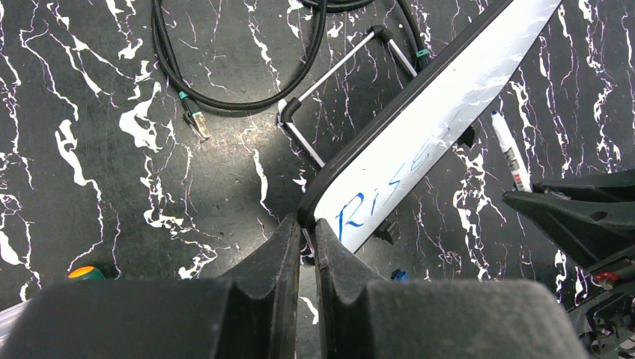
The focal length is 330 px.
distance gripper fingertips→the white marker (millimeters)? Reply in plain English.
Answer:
It's 177 millimeters.
